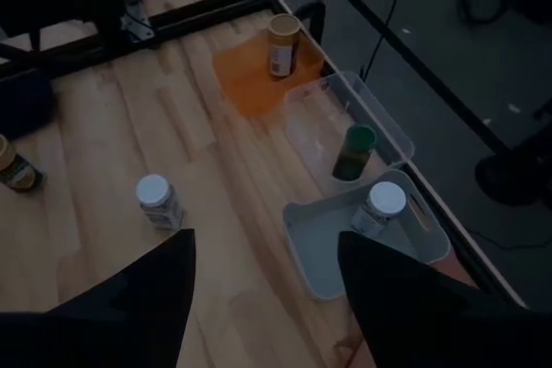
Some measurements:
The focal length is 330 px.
If fog creeps into the image from the bottom edge, which of the white-lid jar near column 384, row 204 or the green-lidded jar near column 359, row 142 is swallowed first?
Answer: The white-lid jar.
If someone accidentally deleted half the image and the green-lidded jar near column 359, row 142 vanished, which half went, right or left?
Answer: Right.
A hand reaching in from which edge of the photo is less likely to knock the green-lidded jar near column 359, row 142, left or right?
Answer: Left.
Trimming the picture strip by strip from its top, does the green-lidded jar near column 359, row 142 survive longer than the white-lid jar near column 384, row 204?
Answer: No.
